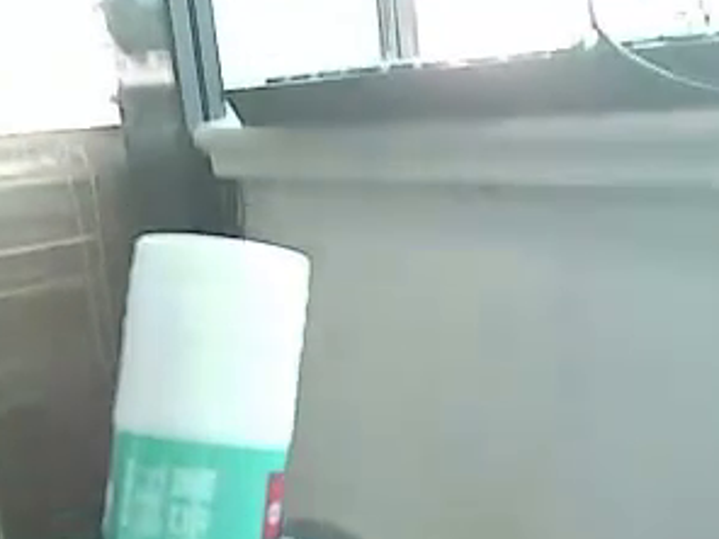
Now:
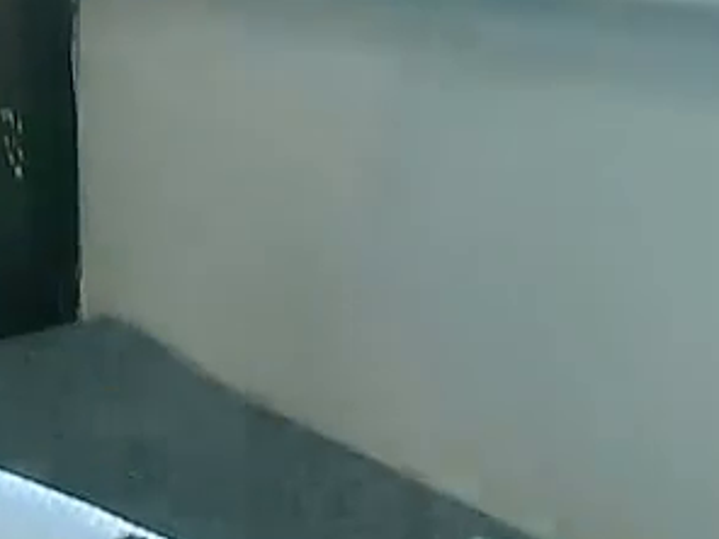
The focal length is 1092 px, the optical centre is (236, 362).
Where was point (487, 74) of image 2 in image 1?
[641, 261]
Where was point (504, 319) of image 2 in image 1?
[694, 490]
